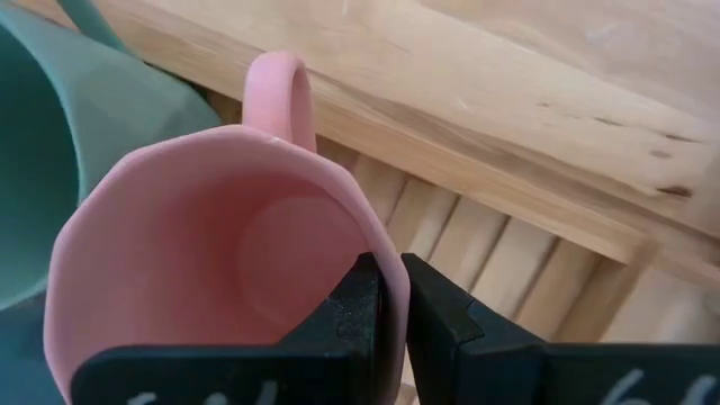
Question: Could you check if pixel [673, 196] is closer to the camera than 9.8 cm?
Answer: no

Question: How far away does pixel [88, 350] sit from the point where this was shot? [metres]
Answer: 0.093 m

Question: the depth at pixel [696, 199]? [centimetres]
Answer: 17.4 cm

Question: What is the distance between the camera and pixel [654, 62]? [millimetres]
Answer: 165 mm

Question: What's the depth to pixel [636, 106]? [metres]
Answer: 0.169 m

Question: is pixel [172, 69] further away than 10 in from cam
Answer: no

